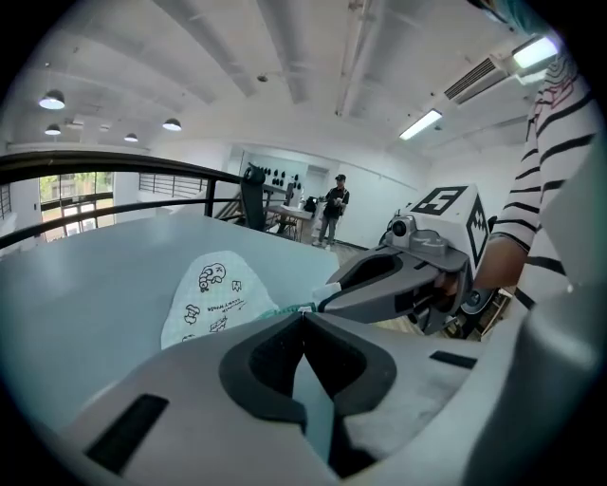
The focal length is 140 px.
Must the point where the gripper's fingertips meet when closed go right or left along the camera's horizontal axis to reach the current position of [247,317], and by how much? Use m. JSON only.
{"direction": "left", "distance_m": 0.096}

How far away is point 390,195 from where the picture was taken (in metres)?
3.814

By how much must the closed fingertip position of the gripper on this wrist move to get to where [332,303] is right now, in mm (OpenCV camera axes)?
(16, -5, 1)

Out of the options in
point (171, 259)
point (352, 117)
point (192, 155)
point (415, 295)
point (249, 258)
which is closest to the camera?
point (415, 295)

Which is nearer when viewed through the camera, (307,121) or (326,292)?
(326,292)

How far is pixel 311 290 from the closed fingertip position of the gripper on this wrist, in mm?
222

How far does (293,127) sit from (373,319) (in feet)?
15.972

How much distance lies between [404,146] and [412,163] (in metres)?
0.570

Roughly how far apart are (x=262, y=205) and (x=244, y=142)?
12.398 ft

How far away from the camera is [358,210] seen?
4070mm

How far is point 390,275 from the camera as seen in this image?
112mm

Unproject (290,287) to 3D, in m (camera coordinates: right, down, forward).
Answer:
(-0.027, 0.100, 0.320)

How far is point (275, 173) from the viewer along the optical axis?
5082mm

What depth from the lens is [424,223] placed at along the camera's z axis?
120 mm

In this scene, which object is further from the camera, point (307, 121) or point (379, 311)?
point (307, 121)

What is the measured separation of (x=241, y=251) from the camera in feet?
1.399

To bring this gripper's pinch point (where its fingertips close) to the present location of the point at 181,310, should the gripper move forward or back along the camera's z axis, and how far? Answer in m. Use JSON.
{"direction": "forward", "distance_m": 0.050}

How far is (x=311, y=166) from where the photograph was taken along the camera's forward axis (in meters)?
4.777

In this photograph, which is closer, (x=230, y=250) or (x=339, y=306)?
(x=339, y=306)

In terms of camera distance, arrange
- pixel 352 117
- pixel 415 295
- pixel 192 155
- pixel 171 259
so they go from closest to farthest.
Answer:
pixel 415 295 → pixel 171 259 → pixel 352 117 → pixel 192 155

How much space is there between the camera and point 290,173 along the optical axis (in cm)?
501.6

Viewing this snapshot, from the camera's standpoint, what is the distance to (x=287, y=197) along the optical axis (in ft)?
12.552

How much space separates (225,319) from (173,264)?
210mm

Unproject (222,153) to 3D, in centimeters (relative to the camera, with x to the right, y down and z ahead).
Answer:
(-257.2, -290.4, 382.7)

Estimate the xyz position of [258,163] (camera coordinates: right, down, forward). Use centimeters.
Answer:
(-170.3, -309.3, 502.4)

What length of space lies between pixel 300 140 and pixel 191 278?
180.49 inches

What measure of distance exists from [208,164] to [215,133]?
108.9cm
